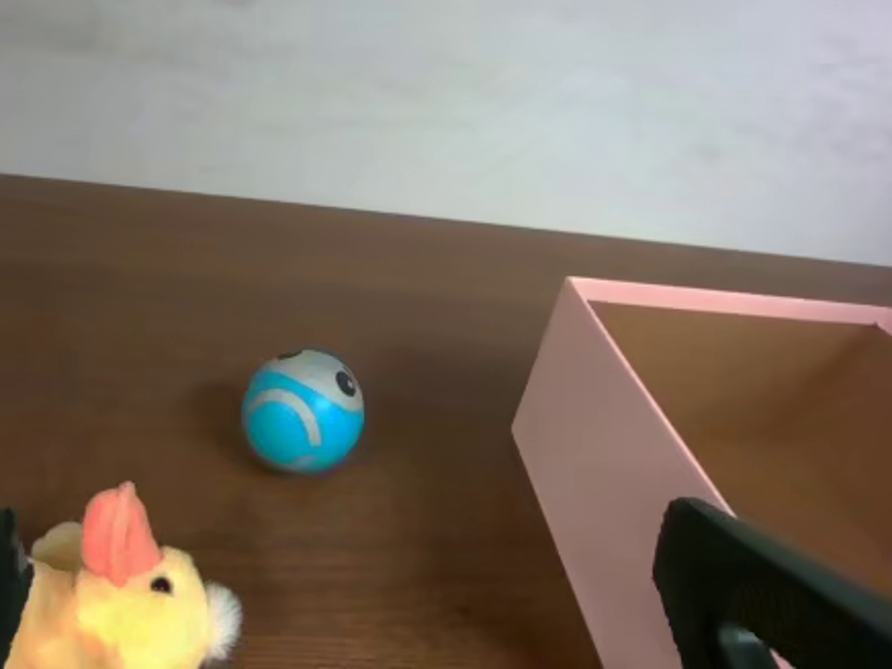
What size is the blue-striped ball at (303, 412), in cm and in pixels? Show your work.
Actual span ~ 5.5 cm
Edges: (303, 350), (303, 471)
Span in the image = 471 - 350 = 121 px
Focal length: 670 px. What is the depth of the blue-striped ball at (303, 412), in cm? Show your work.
Depth = focal length * actual span / span in the image = 670 * 5.5 / 121 = 30.5 cm
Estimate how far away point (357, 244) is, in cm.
56.3
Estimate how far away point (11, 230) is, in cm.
49.9
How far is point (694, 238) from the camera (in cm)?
67.8
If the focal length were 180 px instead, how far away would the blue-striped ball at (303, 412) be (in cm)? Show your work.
Depth = focal length * actual span / span in the image = 180 * 5.5 / 121 = 8.2 cm
